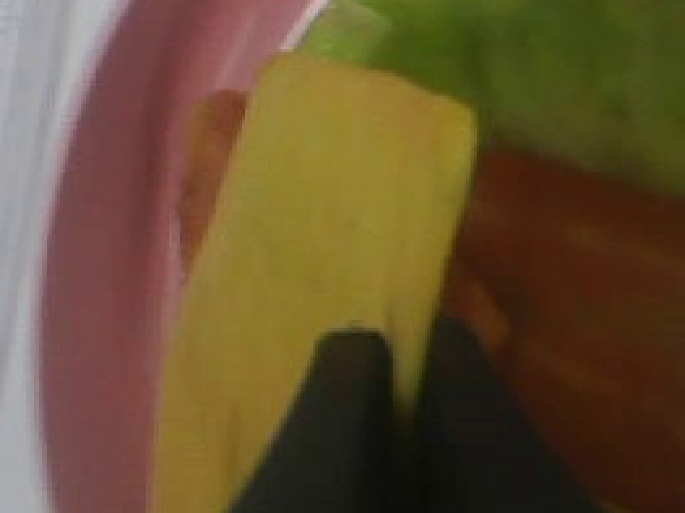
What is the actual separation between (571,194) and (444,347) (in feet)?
0.238

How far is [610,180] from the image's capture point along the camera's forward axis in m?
0.177

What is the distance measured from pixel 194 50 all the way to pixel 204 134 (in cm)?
2.8

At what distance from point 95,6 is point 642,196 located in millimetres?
142

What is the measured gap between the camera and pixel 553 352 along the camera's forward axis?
18.5 cm

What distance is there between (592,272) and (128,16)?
0.307 feet

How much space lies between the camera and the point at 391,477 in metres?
0.105

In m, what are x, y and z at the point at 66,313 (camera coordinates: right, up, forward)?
(-0.050, -0.010, 0.241)

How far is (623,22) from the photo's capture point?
175mm

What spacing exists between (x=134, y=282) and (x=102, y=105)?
0.114ft

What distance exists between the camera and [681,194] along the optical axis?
0.569 ft

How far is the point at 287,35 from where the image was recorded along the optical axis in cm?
22.7

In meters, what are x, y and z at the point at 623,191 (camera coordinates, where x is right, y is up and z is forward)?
(0.038, 0.009, 0.176)

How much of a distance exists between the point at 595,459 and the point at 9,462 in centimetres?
16.1

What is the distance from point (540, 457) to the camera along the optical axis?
9.5 centimetres

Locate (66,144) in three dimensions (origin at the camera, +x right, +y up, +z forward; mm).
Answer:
(-49, 20, 233)

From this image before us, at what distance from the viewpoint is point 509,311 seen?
0.617 ft

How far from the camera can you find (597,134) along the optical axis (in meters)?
0.179
